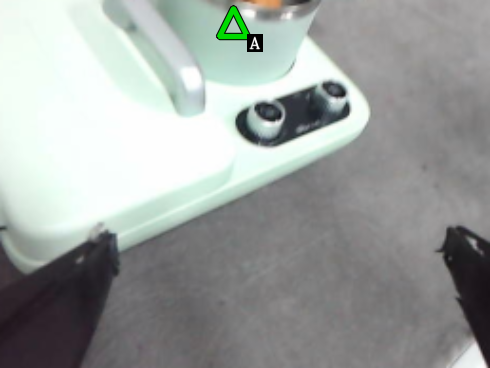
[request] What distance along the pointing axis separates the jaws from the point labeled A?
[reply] 31.3 centimetres
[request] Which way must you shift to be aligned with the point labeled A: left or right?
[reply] left
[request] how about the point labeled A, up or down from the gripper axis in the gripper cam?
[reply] up
